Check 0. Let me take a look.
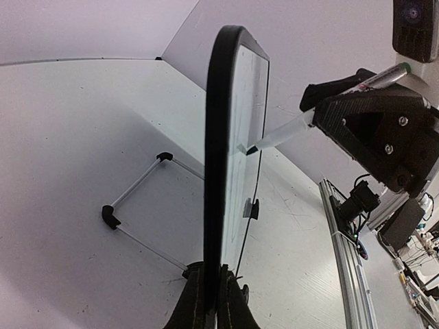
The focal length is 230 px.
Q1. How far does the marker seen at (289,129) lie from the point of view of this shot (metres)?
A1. The depth is 0.122 m.

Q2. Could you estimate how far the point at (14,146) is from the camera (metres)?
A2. The point at (14,146) sits about 0.189 m away.

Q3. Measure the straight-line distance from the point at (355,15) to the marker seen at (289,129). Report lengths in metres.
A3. Roughly 0.761 m in a straight line.

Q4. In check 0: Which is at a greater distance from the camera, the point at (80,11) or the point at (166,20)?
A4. The point at (166,20) is farther.

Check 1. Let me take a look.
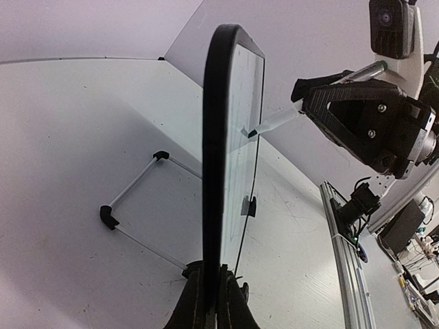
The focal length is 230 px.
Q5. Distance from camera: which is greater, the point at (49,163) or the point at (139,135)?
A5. the point at (139,135)

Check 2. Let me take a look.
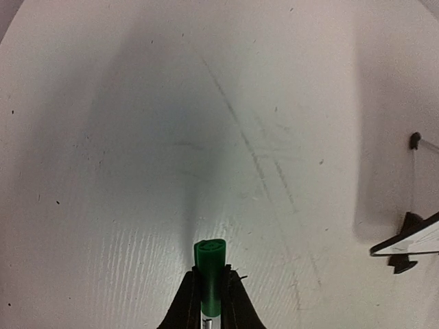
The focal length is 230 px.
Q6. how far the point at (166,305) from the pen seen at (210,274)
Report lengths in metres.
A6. I'd say 0.126 m.

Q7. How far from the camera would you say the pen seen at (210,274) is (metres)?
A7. It's 0.086 m away.

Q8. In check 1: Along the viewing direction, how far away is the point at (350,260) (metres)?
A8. Around 0.463 m.

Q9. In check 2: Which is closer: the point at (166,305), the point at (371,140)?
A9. It looks like the point at (166,305) is nearer.

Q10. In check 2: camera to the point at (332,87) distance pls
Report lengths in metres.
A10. Around 0.201 m.

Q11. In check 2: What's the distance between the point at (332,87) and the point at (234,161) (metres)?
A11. I get 0.125 m.

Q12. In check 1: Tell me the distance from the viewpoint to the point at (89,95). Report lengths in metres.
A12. The camera is 0.343 m from the point at (89,95).

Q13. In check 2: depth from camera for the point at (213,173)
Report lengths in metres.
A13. Estimated at 0.182 m.

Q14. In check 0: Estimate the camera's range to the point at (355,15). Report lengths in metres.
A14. Estimated at 0.562 m.

